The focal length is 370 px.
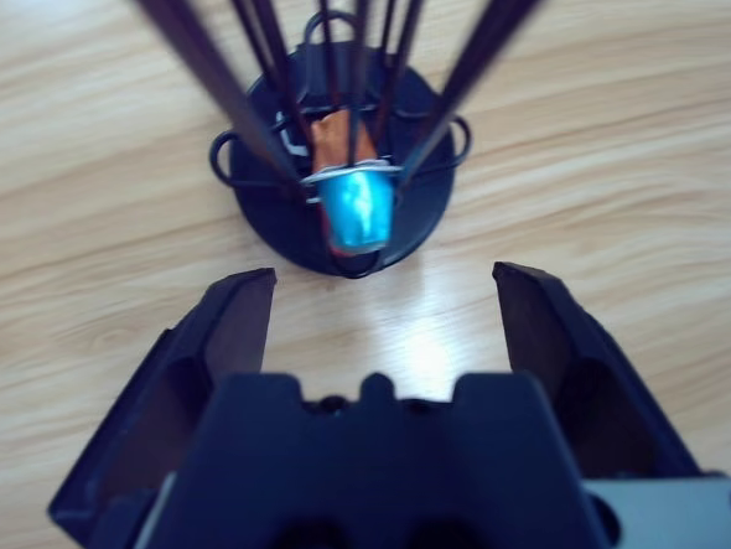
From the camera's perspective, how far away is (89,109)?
0.181m

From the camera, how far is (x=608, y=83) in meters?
0.193

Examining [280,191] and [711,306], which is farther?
[711,306]

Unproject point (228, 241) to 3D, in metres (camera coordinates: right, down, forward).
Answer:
(-0.069, -0.017, 0.188)

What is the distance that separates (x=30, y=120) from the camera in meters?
0.180

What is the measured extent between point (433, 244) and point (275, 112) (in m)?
0.100

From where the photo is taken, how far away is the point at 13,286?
0.184 m

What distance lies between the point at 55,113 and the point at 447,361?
0.232 metres

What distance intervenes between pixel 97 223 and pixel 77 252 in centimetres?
1.7

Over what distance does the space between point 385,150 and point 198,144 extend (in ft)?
0.301

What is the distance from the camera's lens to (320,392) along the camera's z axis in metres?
0.194

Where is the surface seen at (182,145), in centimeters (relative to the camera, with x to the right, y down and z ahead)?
(-8.9, -6.3, 18.4)

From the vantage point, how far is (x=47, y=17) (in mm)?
178

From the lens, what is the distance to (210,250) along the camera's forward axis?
188 millimetres

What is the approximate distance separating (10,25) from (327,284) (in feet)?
0.655

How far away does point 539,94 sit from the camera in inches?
7.54

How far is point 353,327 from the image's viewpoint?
19.3 centimetres

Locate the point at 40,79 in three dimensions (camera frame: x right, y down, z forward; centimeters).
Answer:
(-15.7, -9.4, 18.0)

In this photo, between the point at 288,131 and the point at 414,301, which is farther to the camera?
the point at 414,301

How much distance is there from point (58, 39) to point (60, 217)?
0.281ft
